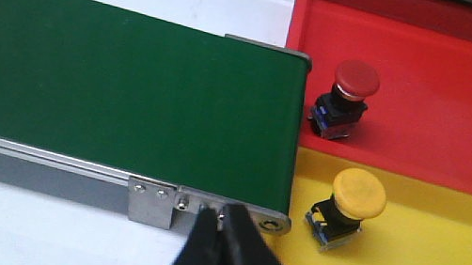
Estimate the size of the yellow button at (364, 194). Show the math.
Actual size ≈ 3.5 cm
Endpoints: (333, 194), (385, 194)
Size in pixels = 385 − 333 = 52 px
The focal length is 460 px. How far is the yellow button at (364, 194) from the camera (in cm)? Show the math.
Depth = focal length × actual size / size in pixels = 460 × 3.5 / 52 = 31.0 cm
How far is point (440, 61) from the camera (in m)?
0.520
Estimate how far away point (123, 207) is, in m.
0.368
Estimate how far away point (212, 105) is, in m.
0.352
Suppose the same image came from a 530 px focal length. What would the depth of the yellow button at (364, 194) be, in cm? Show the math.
Depth = focal length × actual size / size in pixels = 530 × 3.5 / 52 = 35.7 cm
